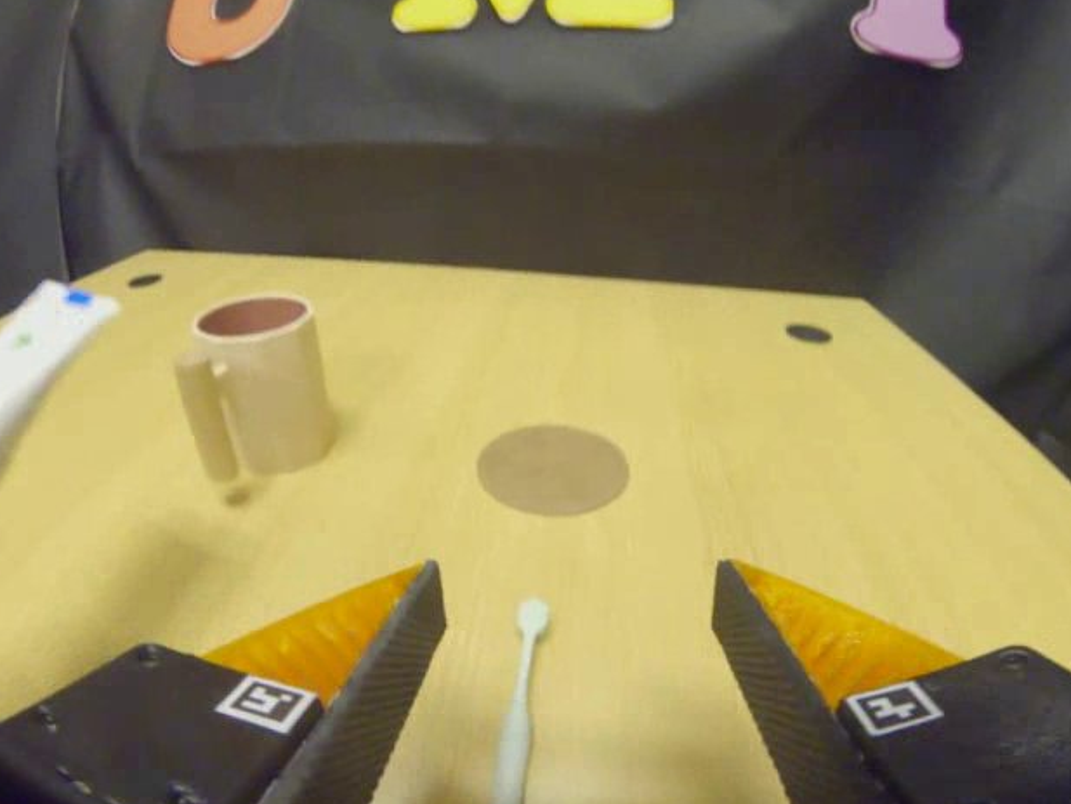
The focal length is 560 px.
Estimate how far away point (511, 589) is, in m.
0.239
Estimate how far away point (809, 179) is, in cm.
62.6
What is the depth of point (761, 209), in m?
0.656
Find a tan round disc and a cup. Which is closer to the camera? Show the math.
Tan round disc: pixel (549, 469), depth ≈ 33.9 cm
Cup: pixel (247, 369), depth ≈ 27.0 cm
Compare the depths: 27.0 < 33.9
Closer: cup
